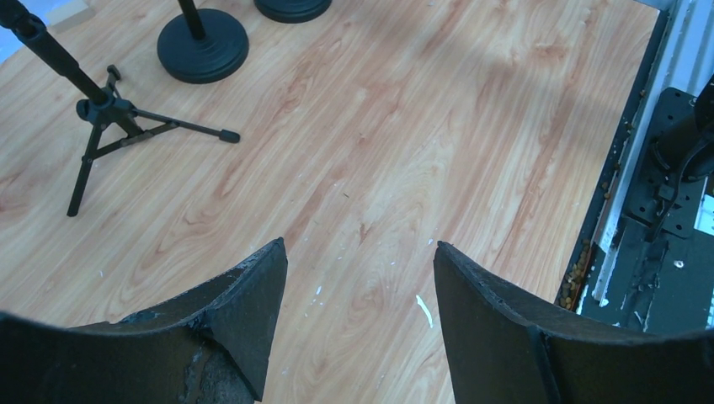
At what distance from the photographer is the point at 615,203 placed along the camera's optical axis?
40.8 centimetres

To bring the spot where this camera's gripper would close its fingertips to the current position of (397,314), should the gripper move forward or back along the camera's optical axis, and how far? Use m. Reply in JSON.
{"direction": "forward", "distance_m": 0.208}

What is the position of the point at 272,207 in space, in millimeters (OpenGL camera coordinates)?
(-98, -2, -393)

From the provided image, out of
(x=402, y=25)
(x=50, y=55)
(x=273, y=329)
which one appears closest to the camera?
(x=273, y=329)

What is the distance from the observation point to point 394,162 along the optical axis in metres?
0.418

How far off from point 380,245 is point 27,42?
333 mm

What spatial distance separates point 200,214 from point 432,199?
0.821 feet

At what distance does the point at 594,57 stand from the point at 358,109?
1.086 feet

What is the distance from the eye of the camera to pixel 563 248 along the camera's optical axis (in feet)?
1.268

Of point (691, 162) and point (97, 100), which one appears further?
point (691, 162)

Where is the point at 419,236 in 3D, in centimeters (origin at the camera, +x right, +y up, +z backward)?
(5.9, -3.3, -38.6)

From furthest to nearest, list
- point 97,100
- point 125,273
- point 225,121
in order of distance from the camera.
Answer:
point 225,121 → point 125,273 → point 97,100

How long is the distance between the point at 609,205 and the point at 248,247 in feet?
1.311

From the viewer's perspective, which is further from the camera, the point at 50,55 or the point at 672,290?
the point at 672,290

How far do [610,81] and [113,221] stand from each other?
2.039 feet

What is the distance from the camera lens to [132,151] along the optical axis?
0.412 meters

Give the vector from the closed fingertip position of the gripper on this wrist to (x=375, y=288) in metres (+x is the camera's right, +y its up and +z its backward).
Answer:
(0.014, -0.066, -0.216)

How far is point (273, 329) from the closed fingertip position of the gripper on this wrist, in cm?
4.6

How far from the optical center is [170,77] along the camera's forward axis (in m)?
0.451

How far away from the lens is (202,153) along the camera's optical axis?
1.357 feet

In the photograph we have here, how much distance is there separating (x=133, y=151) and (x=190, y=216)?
111 millimetres

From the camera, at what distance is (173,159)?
16.15 inches

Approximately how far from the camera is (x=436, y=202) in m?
0.401

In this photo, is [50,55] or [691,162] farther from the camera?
[691,162]

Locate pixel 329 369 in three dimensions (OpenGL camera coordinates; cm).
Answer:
(-3.2, -15.2, -33.7)

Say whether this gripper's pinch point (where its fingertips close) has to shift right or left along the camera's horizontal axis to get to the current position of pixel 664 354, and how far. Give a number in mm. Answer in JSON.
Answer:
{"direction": "right", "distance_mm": 36}

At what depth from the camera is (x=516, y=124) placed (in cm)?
44.1
